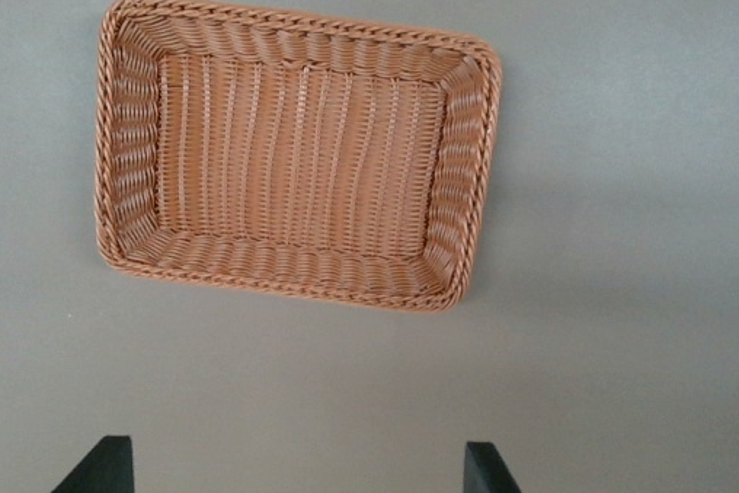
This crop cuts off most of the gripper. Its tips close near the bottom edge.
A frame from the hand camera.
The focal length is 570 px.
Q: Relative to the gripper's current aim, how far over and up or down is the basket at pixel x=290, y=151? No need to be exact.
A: Left: 34 mm; up: 132 mm
